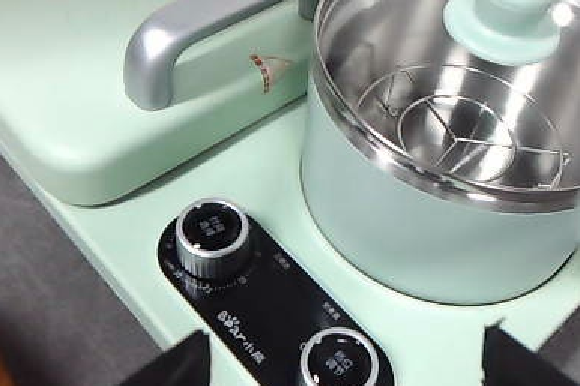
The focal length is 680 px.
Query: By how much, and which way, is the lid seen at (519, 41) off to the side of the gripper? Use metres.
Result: 0.070 right
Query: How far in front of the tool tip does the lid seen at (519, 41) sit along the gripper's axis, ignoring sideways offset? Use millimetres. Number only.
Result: 173
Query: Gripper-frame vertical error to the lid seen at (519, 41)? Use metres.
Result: 0.029 up
